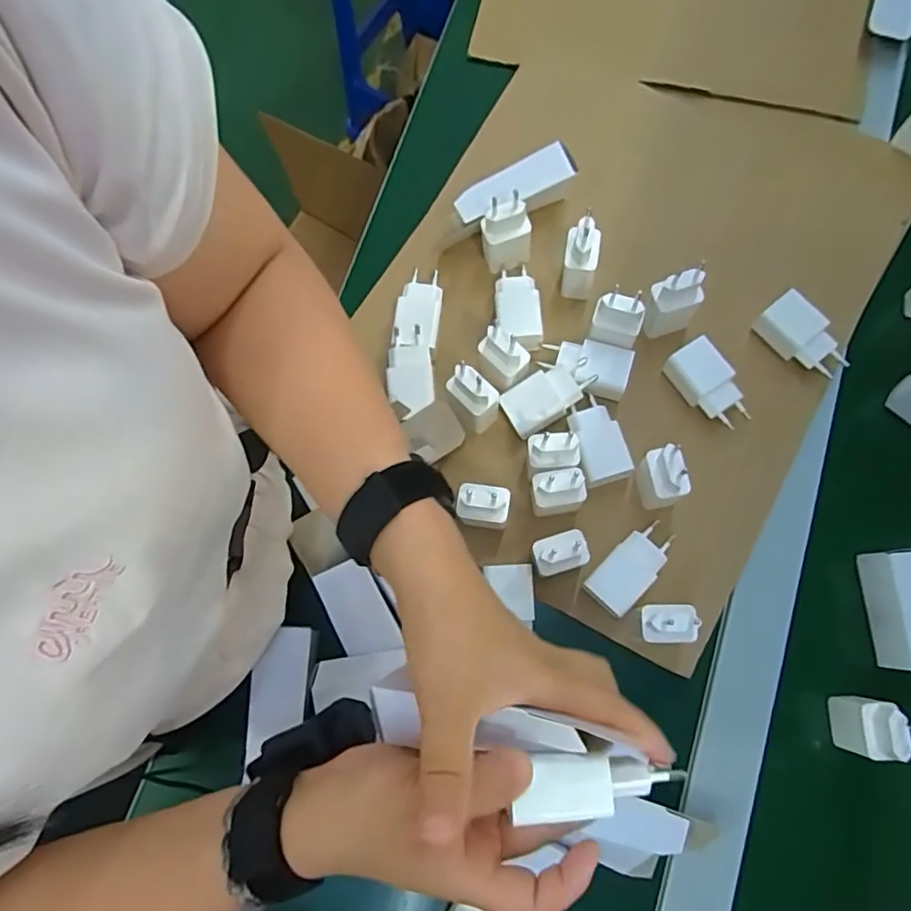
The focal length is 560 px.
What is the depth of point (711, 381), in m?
0.46
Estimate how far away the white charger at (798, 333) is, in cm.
48.3
